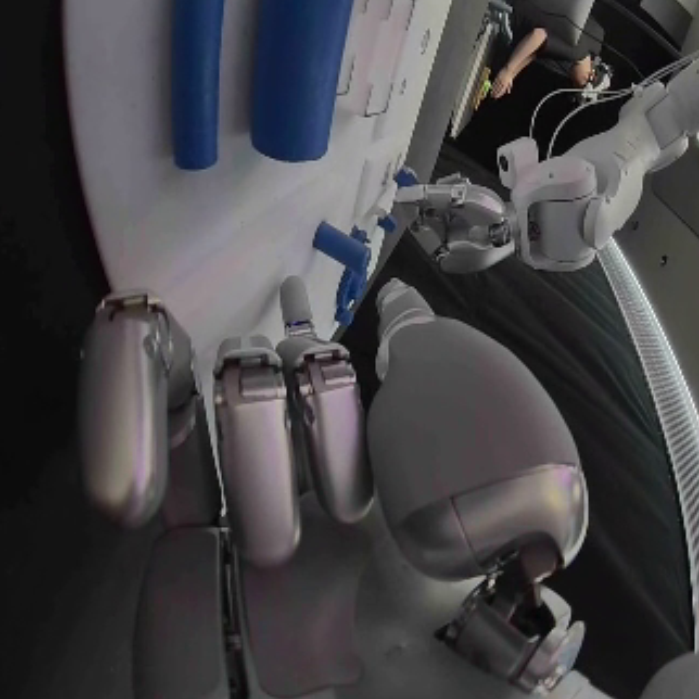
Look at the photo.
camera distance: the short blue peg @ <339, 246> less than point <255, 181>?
no

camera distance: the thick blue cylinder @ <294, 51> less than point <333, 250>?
yes

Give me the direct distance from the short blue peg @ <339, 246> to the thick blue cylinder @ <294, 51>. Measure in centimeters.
approx. 11 centimeters

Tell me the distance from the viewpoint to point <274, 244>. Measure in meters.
approx. 0.14 meters

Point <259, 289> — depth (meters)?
approx. 0.15 meters

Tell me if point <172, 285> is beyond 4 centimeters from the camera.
yes

